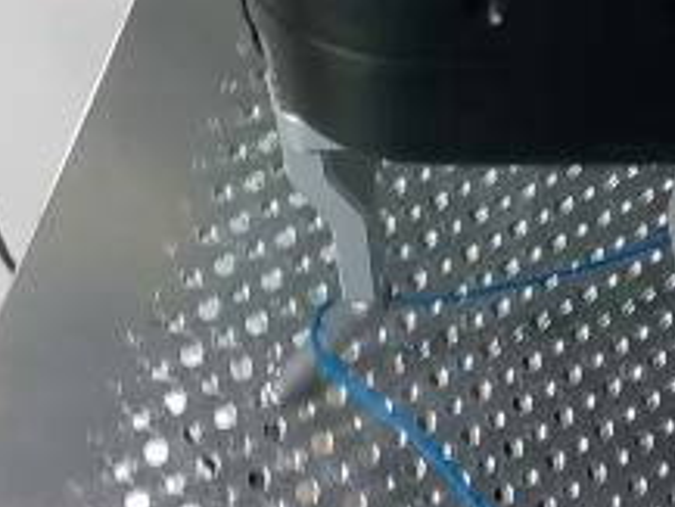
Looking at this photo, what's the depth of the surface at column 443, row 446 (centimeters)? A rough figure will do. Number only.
40
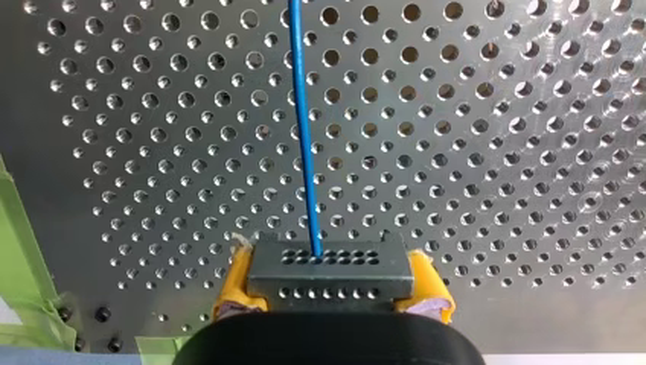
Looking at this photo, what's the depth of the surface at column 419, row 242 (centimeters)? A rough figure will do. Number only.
28
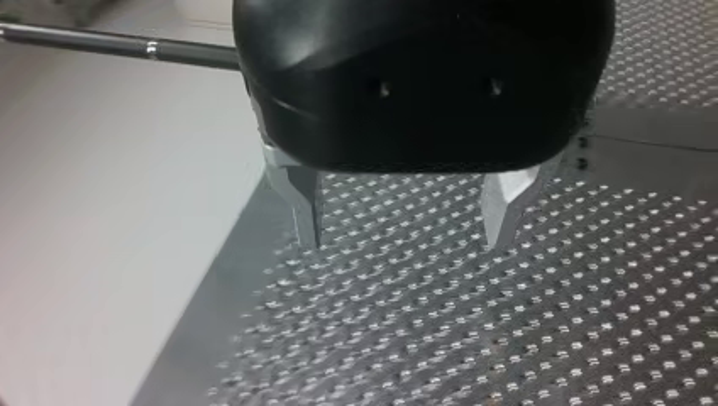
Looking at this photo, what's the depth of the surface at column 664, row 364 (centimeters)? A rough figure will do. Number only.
35
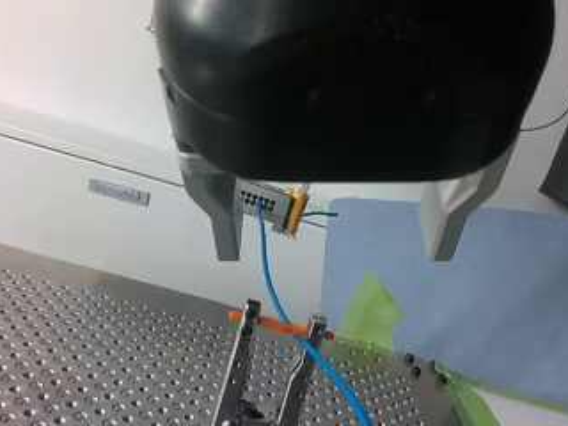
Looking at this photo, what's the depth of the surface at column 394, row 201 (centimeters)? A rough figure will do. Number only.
108
